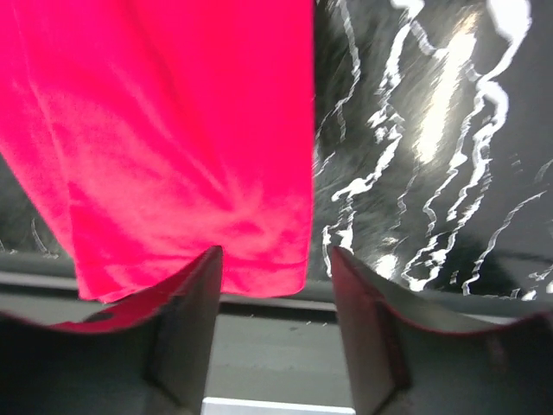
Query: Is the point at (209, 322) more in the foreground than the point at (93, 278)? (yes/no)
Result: Yes
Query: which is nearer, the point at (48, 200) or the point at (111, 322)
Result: The point at (111, 322)
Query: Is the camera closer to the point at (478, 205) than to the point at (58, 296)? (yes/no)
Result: Yes
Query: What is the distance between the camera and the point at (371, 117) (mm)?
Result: Around 175 mm
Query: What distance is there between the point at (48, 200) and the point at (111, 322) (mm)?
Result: Around 167 mm
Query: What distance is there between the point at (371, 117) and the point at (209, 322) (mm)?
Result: Around 127 mm
